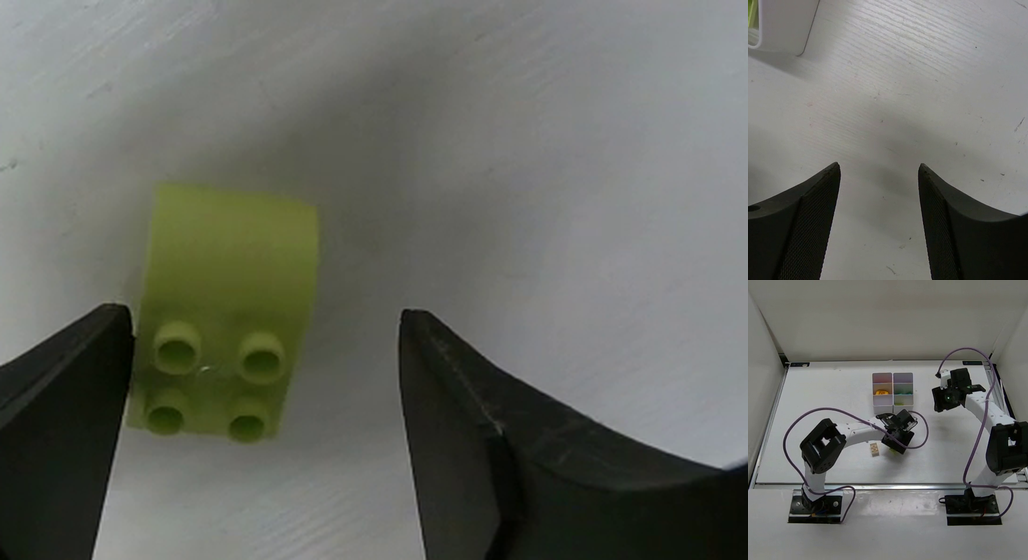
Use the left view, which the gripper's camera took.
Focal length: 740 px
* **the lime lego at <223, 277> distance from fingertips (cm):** 2
